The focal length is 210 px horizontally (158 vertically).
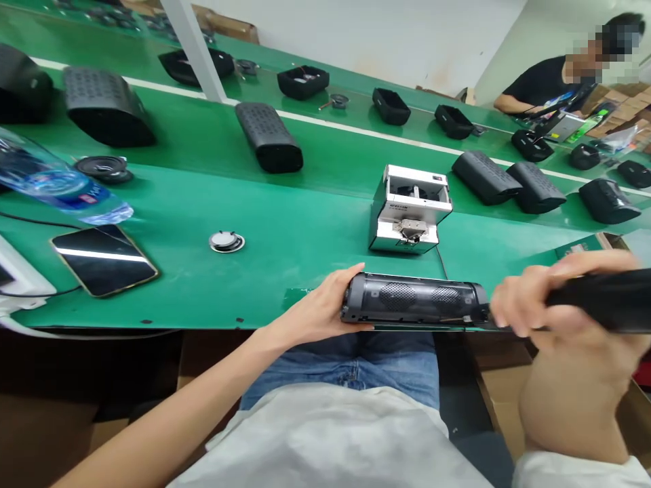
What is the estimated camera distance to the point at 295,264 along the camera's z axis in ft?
1.423

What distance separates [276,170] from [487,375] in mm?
1108

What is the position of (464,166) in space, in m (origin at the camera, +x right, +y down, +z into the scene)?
(0.434, -0.333, 0.585)

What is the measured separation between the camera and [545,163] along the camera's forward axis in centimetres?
102.2

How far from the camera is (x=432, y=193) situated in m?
0.397

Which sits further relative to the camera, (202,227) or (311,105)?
(311,105)

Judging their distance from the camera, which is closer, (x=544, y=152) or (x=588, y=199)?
(x=588, y=199)

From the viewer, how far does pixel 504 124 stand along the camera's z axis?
1.129 m

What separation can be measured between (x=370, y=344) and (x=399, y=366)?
3.48 inches

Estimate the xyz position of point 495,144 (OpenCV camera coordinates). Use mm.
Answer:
(821, -662, 857)

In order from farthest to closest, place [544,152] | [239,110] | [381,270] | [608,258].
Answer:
1. [544,152]
2. [239,110]
3. [381,270]
4. [608,258]

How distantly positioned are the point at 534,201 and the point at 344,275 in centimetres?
68.7

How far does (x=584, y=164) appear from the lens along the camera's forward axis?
29.47 inches

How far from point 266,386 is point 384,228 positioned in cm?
43.5

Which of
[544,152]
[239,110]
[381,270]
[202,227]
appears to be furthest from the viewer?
[544,152]

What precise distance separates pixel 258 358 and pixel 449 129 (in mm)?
1113

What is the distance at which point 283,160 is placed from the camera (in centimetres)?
54.0

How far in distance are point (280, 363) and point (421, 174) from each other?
1.820 ft

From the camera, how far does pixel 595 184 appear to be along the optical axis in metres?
0.561

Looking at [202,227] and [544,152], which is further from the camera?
[544,152]

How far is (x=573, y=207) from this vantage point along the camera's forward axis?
626 millimetres

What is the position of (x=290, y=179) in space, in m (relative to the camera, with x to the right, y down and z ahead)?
(-0.079, -0.214, 0.580)

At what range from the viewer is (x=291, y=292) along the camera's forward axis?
402mm
